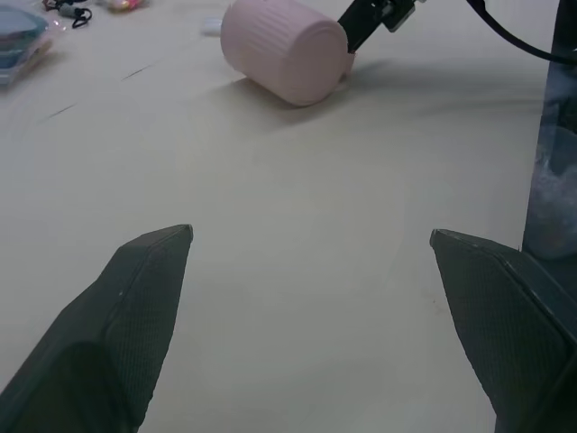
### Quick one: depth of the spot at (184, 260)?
about 9 cm

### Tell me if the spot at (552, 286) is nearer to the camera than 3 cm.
nope

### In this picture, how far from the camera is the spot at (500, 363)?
about 7 cm

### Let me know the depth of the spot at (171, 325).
about 8 cm

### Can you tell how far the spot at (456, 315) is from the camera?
about 8 cm

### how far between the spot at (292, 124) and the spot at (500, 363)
about 24 cm

